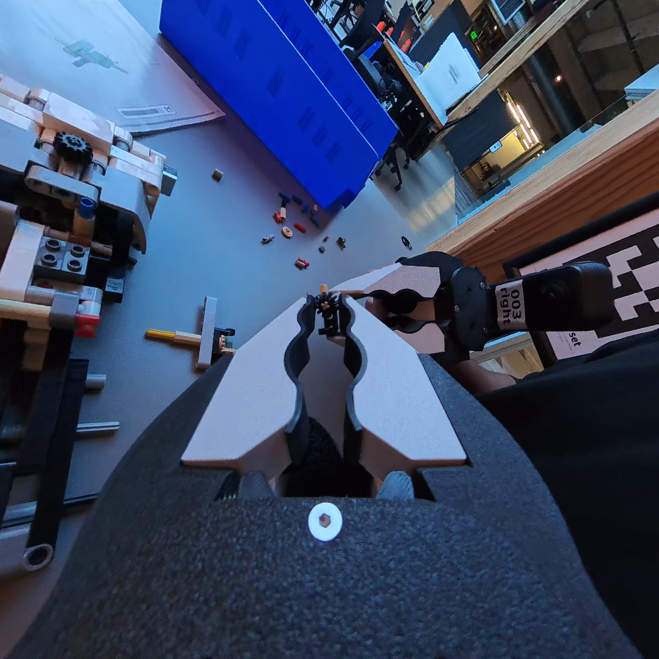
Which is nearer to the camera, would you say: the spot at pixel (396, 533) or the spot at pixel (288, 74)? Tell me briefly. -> I'd say the spot at pixel (396, 533).
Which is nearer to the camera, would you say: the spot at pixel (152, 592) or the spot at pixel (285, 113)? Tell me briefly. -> I'd say the spot at pixel (152, 592).
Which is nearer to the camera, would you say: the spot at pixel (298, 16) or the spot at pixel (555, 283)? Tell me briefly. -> I'd say the spot at pixel (555, 283).
